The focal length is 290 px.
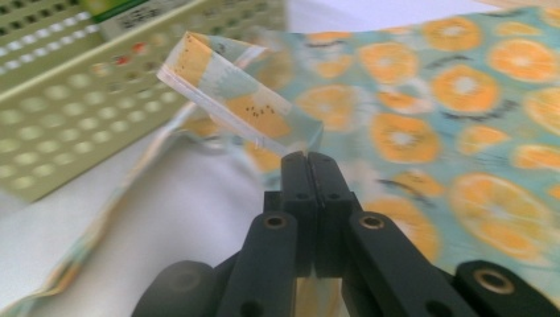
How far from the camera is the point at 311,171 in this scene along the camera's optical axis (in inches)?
3.95

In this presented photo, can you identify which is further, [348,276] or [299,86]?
[299,86]

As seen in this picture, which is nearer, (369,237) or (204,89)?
(369,237)

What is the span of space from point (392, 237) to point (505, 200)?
14.4 cm

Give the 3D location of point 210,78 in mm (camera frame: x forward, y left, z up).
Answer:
(140, 33, 40)

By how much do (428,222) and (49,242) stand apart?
0.246 m

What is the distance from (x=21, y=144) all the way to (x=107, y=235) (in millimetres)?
81

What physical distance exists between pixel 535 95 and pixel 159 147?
28.1cm

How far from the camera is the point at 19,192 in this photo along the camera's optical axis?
203mm

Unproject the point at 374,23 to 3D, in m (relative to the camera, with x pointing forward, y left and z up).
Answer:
(0.291, -0.098, 0.139)

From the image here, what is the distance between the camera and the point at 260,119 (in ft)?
0.489

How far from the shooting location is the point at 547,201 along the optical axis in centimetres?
16.0

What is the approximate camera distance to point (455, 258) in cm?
15.0

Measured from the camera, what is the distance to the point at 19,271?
0.613ft

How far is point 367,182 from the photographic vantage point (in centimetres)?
18.4

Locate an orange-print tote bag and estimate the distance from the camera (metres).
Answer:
(462, 99), 0.210 metres

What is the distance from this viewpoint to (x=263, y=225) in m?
0.071
